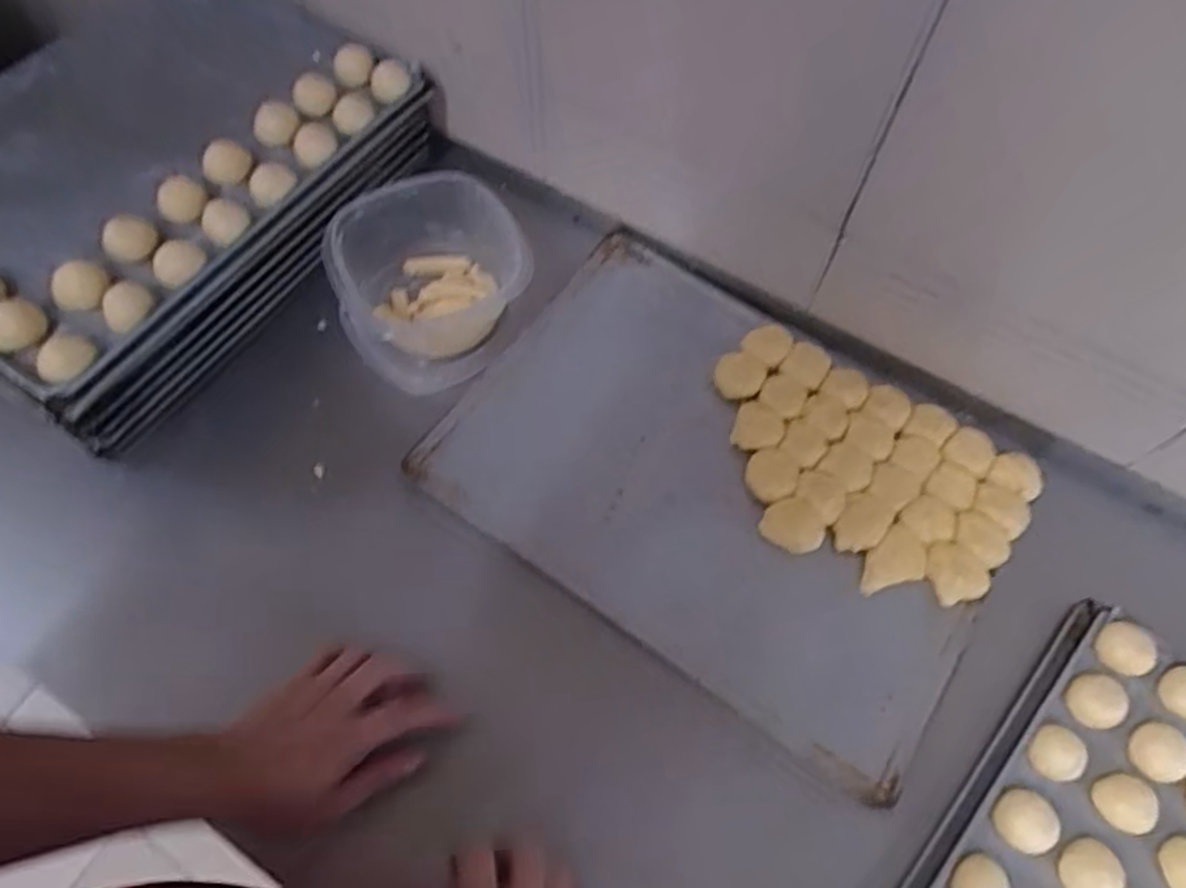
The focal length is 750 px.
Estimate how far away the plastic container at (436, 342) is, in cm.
68.3
